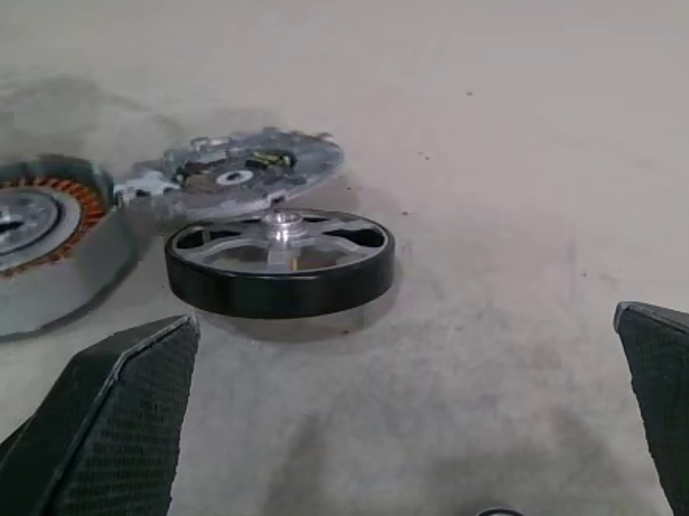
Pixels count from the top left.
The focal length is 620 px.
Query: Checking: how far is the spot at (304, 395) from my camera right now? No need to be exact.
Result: 20 cm.
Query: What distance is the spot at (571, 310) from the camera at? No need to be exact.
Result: 22 cm.
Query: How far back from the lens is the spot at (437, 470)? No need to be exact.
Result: 17 cm.
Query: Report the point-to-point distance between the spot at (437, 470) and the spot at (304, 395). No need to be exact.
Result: 5 cm.
